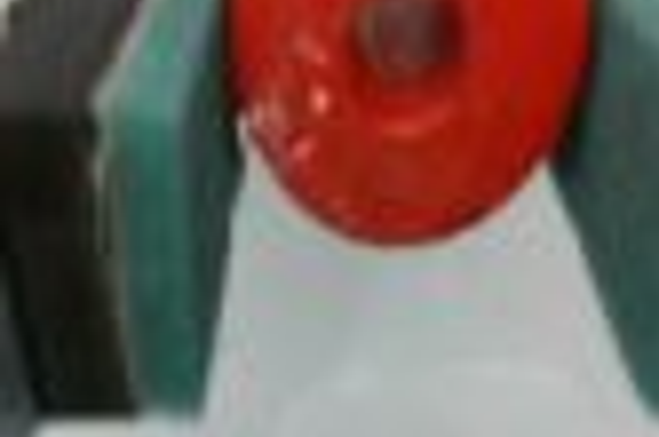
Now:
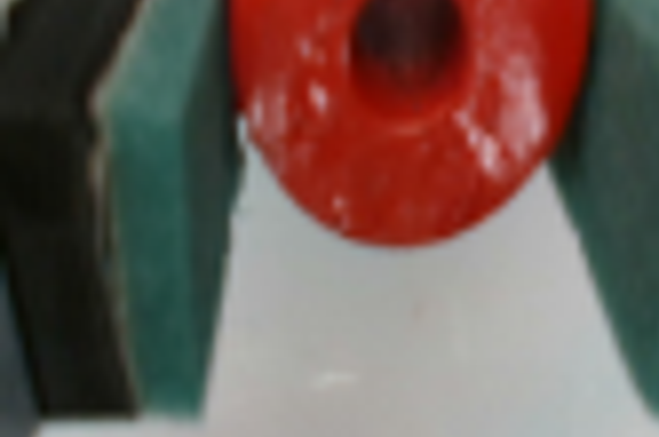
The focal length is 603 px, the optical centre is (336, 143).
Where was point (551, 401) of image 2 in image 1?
out of view
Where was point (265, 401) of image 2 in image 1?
out of view
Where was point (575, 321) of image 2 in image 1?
out of view
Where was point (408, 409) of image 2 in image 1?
out of view
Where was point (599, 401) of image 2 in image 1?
out of view
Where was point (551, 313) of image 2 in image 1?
out of view
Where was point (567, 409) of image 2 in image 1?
out of view
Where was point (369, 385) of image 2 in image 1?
out of view
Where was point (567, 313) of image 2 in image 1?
out of view
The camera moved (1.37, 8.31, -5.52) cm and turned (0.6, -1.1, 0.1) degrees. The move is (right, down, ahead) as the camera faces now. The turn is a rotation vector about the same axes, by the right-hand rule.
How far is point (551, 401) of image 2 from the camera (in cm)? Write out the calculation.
Same point in image 1: out of view, so can't triangulate
Depth ~ 43.6 cm
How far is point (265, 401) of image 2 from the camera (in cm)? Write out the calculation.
Same point in image 1: out of view, so can't triangulate
Depth ~ 40.8 cm
